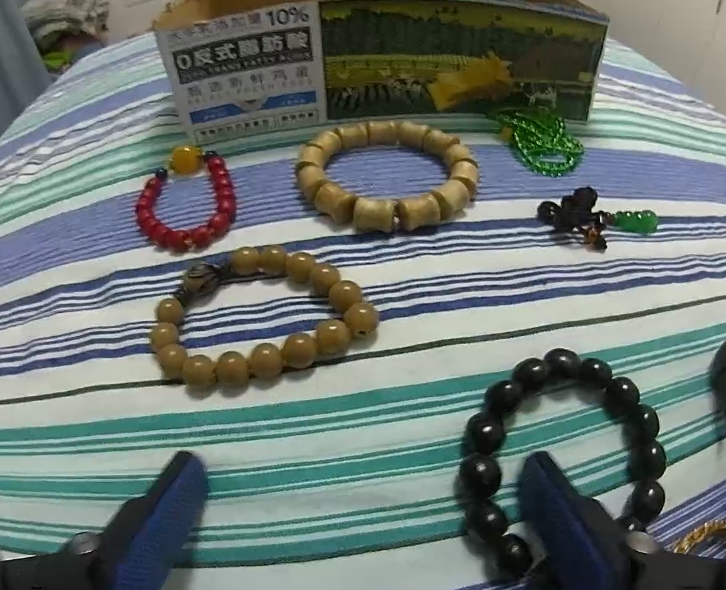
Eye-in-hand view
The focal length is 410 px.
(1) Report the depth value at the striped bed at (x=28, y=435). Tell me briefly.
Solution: 0.113 m from the camera.
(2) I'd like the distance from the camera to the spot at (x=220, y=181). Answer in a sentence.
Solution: It's about 0.193 m away.
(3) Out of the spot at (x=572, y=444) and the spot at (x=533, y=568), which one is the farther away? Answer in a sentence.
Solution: That's the spot at (x=572, y=444).
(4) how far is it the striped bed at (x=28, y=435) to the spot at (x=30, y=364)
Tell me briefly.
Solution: About 0.035 m apart.
